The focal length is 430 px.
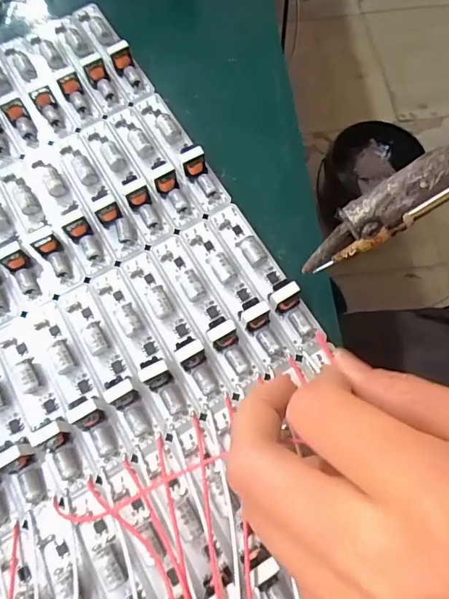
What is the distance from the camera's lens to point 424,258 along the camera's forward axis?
3.294 ft

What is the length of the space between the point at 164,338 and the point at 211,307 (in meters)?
0.02

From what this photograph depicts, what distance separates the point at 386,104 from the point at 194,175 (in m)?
1.12

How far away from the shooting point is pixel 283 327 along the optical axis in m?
0.18

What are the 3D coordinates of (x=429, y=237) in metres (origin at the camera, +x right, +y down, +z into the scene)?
(0.483, -0.146, 1.032)

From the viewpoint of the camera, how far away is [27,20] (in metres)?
0.24

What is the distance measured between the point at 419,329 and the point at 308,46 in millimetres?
1090

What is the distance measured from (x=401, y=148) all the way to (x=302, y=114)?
290mm

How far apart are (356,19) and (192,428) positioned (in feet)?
4.77

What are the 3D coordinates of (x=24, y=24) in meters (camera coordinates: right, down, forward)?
(-0.114, -0.157, 0.240)

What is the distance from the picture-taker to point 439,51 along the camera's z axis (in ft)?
3.93

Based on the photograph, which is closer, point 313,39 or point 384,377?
point 384,377

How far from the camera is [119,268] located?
0.19 meters

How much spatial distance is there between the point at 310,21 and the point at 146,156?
1.34m

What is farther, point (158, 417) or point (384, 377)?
point (158, 417)

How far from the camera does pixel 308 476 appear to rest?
116mm

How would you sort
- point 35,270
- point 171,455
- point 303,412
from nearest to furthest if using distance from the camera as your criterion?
point 303,412
point 171,455
point 35,270

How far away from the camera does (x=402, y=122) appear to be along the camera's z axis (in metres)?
1.11

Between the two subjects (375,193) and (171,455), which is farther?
(171,455)

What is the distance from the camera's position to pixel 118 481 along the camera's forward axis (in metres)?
0.16

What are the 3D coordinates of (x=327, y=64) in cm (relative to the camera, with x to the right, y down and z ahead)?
(28.2, -64.6, 117.8)

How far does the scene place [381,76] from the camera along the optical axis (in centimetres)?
119.2

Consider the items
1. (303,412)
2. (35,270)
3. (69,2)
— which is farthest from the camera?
(69,2)
